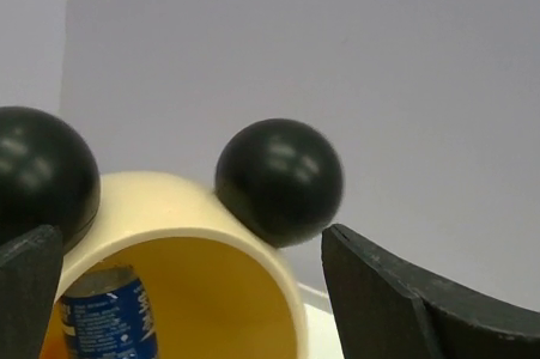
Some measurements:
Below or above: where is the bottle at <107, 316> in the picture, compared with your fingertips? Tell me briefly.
In the picture, the bottle at <107, 316> is below the fingertips.
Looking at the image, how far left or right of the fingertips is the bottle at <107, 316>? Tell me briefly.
Looks like 2.4 inches left.
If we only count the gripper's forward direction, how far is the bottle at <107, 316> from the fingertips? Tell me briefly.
That'd be 1.7 inches.
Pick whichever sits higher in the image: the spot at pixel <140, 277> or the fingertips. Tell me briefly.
In the image, the fingertips appear higher than the spot at pixel <140, 277>.
